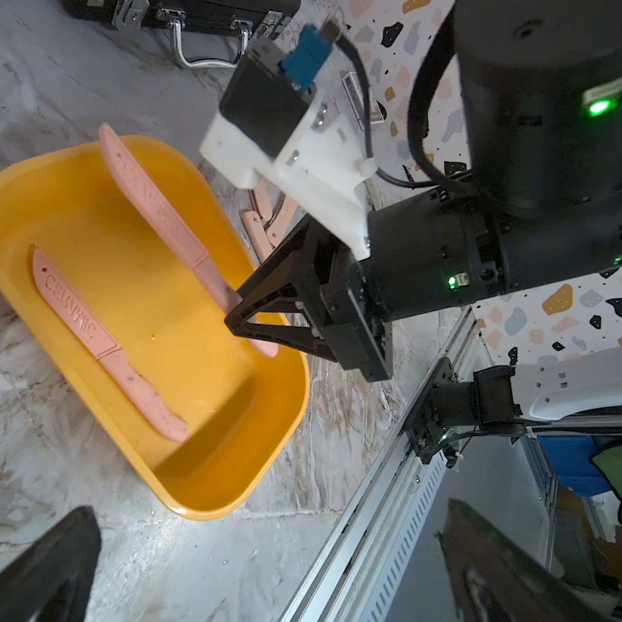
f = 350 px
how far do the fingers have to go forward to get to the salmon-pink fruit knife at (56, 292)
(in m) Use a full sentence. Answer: Along the tool axis, the salmon-pink fruit knife at (56, 292) sits beyond the tool tip by 0.167 m.
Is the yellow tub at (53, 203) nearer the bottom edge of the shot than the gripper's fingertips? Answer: No.
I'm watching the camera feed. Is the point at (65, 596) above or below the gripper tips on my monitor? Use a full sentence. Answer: The point at (65, 596) appears below the gripper tips in the photo.
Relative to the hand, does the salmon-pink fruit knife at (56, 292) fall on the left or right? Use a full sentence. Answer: For alignment with the salmon-pink fruit knife at (56, 292), the direction of travel is left.
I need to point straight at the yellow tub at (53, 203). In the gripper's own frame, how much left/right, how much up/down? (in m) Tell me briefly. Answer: You'd move 0.153 m to the left and 0.047 m up.
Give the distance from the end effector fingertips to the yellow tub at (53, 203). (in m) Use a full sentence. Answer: The Euclidean distance from the gripper fingertips to the yellow tub is 0.250 m.
